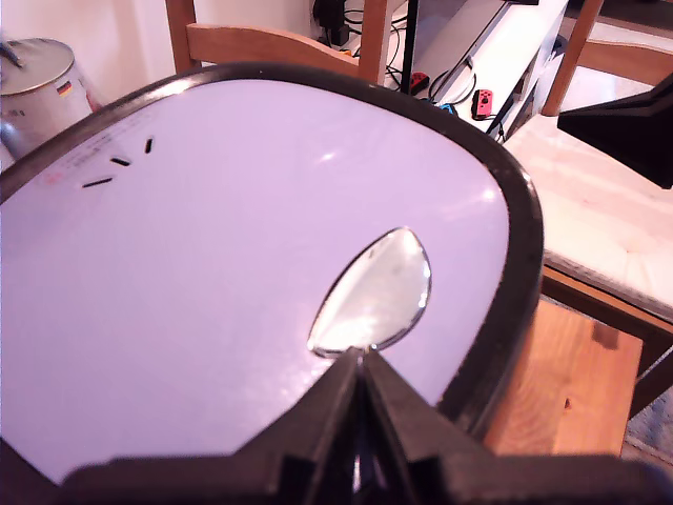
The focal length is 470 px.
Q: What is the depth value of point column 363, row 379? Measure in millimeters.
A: It's roughly 115 millimeters from the lens.
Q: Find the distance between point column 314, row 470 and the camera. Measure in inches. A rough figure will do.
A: The camera is 3 inches from point column 314, row 470.
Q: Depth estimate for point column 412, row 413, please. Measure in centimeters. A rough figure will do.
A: I'd say 9 centimeters.
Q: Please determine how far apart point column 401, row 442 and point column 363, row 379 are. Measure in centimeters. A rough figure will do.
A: They're about 3 centimeters apart.
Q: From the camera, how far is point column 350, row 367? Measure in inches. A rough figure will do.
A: Around 5 inches.
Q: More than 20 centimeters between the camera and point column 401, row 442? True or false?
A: False
